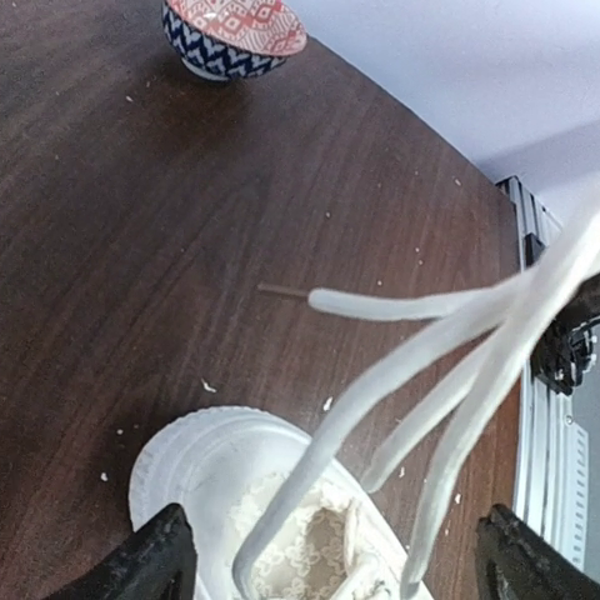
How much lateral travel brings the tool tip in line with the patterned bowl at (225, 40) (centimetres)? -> About 7.0 cm left, I think.
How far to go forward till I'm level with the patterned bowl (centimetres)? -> 20.9 cm more.
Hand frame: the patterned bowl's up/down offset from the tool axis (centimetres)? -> Target offset 15.1 cm up.
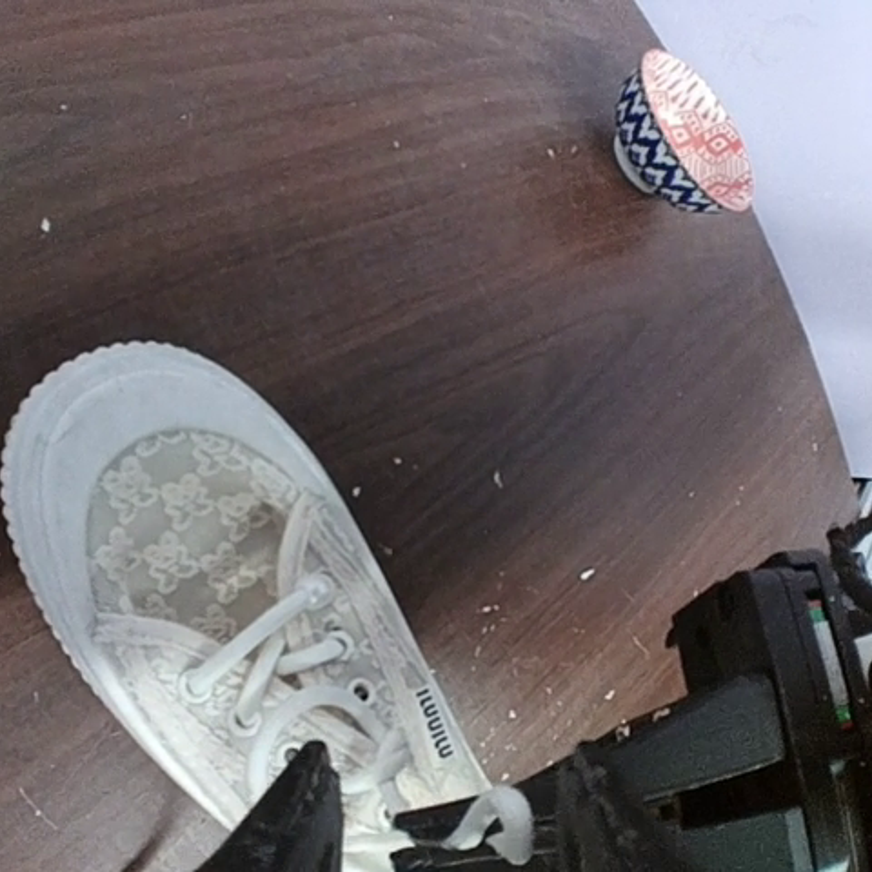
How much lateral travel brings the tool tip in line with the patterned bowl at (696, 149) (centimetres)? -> About 17.4 cm right, I think.
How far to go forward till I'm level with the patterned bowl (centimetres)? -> 36.7 cm more.
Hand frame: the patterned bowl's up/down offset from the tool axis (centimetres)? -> Target offset 13.0 cm up.
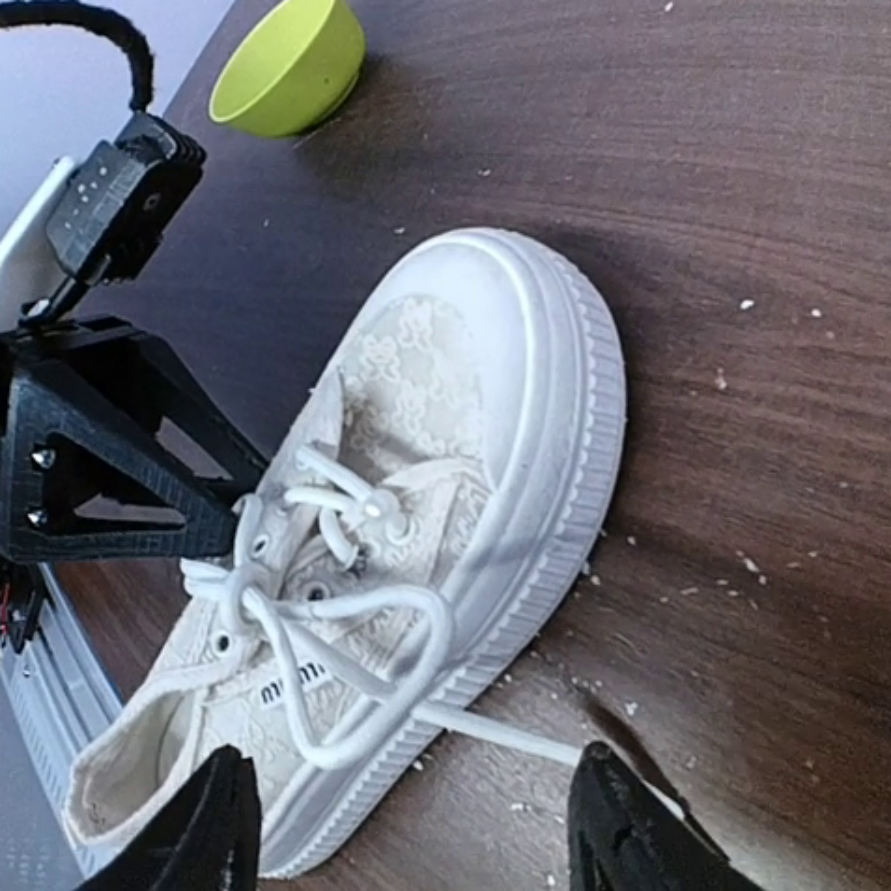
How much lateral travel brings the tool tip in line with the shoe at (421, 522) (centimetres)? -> About 0.4 cm right, I think.
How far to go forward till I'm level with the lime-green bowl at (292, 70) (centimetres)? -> 29.0 cm more.
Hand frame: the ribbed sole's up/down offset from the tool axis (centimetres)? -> Target offset 1.1 cm up.
